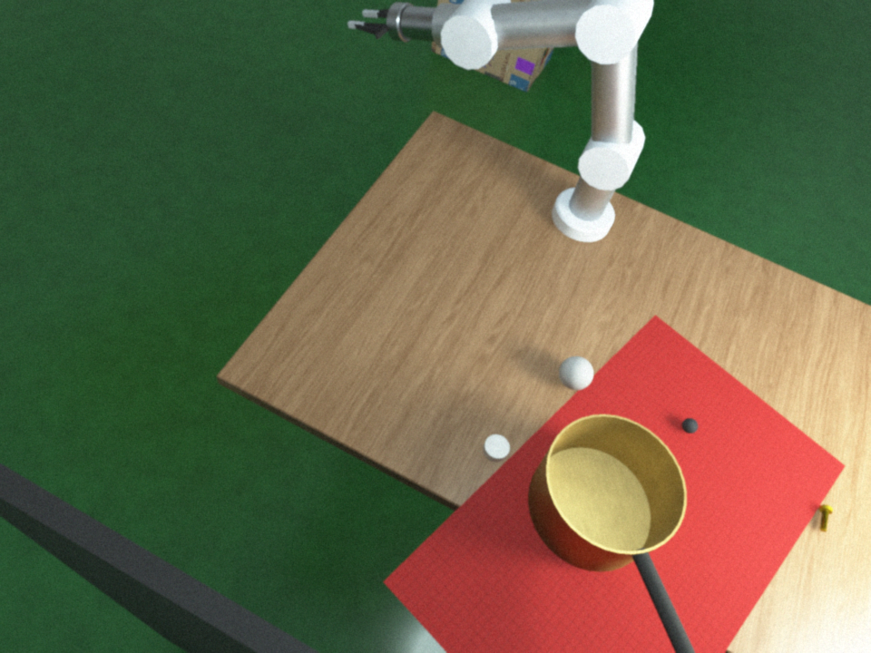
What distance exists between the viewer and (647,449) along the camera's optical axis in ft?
3.298

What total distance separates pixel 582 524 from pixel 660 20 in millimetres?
2823

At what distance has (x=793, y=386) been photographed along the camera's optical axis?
1.201m

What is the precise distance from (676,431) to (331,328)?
603mm

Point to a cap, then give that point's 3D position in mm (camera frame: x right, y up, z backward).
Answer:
(495,448), at (94, -189, -1042)

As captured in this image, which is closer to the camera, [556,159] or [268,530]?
[268,530]

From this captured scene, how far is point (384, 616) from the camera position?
156.5cm

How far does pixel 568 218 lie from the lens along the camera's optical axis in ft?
4.278

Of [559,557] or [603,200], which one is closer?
[559,557]

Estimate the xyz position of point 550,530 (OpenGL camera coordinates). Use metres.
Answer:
(0.162, -0.287, -0.946)

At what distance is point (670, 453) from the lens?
96.6cm

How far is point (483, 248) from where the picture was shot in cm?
128.0

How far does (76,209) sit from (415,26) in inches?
56.37

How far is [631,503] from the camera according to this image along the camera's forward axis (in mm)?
1034

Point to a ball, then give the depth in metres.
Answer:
(689, 425), 1.101 metres

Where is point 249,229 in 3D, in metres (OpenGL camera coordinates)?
(-0.587, 0.306, -2.125)

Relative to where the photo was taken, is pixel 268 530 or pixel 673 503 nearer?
pixel 673 503

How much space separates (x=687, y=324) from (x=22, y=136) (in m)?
2.155

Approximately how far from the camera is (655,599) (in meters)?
0.845
